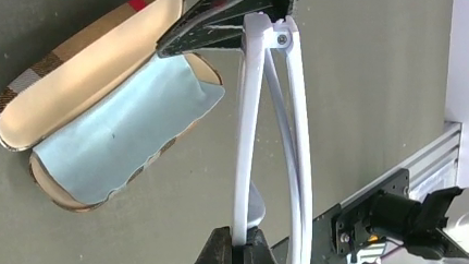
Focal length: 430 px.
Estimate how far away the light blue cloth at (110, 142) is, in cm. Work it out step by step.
Real size ≈ 13.4 cm
Edges: (57, 183), (196, 78)
Apparent size = sqrt((196 - 57)^2 + (183 - 78)^2) = 174 px
Distance from the camera = focal length * real size / apparent size = 430 * 13.4 / 174 = 33.1 cm
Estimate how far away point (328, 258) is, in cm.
58.5
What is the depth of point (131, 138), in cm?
31.6
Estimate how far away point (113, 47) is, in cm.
28.2
